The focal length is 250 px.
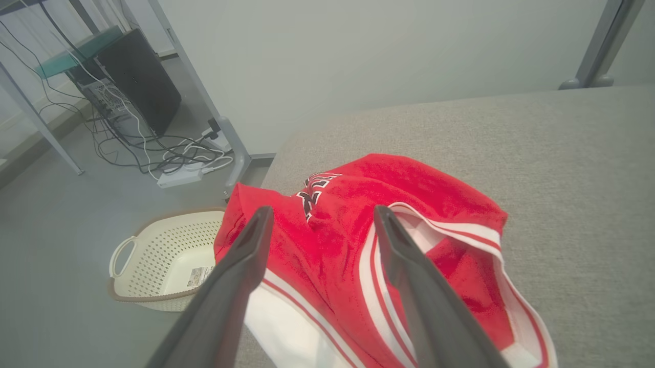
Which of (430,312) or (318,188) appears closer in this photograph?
(430,312)

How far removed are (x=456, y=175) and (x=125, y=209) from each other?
3.850 feet

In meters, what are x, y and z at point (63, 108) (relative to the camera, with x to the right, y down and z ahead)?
(-1.797, -0.602, 1.601)

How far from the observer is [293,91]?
67.9 cm

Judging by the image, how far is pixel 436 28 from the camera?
1.712 feet

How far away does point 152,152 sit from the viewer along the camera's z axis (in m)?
1.195

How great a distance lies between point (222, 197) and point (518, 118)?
33.11 inches

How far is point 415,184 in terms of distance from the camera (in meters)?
0.215

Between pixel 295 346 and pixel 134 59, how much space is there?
61.88 inches

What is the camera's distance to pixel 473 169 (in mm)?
260

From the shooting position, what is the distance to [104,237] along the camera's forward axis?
0.888m

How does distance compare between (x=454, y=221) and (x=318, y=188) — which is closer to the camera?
(x=454, y=221)

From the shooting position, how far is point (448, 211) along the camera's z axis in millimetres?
187

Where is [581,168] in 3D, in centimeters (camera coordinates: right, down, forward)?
(24.1, -2.7, 23.1)

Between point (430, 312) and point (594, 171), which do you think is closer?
point (430, 312)

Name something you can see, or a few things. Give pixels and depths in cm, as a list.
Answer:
- red fabric [348,204]: 20.5 cm

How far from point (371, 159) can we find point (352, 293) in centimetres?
13.8

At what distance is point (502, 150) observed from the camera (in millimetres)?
271
